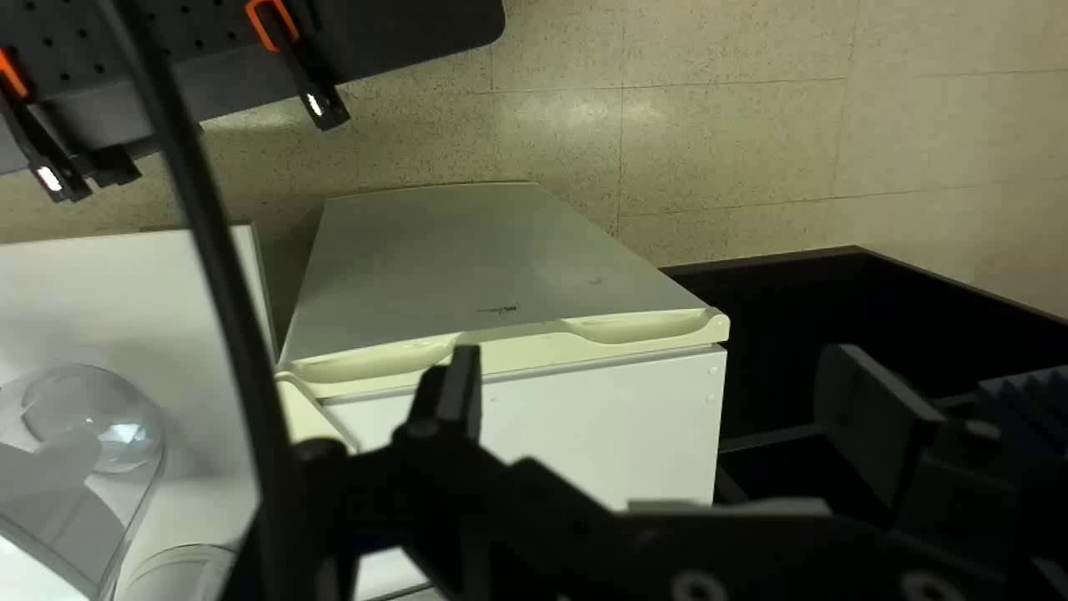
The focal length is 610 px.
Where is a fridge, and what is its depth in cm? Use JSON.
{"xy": [465, 264], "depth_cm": 83.8}
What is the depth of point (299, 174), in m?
1.29
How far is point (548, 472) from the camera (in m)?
0.10
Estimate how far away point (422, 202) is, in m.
1.23
